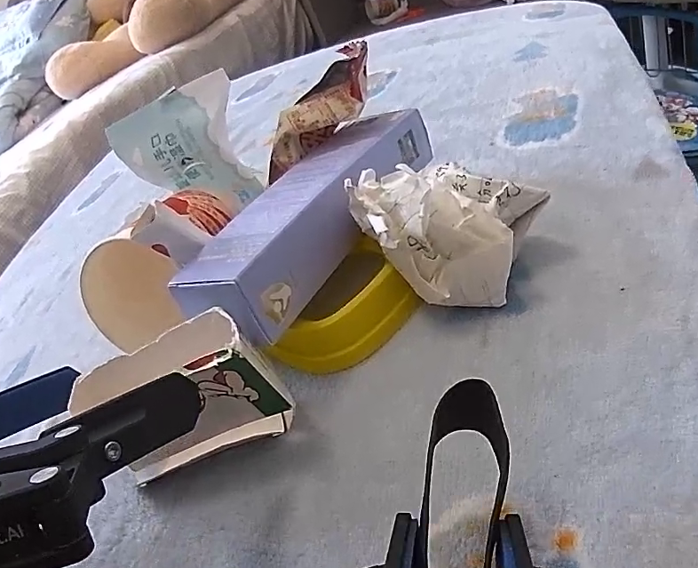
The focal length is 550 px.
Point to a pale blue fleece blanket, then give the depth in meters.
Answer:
(632, 350), 0.164 meters

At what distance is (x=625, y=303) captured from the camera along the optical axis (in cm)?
18.1

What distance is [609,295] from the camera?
0.612ft

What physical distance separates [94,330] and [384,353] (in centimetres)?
22.4

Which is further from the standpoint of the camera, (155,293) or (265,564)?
(155,293)

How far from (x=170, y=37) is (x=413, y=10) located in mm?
643

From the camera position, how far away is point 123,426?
0.439 feet

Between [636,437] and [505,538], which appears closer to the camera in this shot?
[505,538]

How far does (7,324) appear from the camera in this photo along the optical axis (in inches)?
17.55

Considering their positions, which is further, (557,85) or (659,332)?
(557,85)

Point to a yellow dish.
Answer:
(339, 332)

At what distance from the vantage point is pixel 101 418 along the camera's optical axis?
135mm

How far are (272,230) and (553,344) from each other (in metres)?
0.111

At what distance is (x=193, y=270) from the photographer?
0.207 meters

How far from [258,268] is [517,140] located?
0.185 meters

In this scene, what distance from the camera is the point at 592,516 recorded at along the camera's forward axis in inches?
5.02

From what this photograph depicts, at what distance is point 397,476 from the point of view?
16.5cm

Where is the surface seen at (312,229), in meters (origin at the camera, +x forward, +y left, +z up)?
(0.214, 0.015, 0.021)

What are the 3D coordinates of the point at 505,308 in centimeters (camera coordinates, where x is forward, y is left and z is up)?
(20.2, -5.9, -0.9)
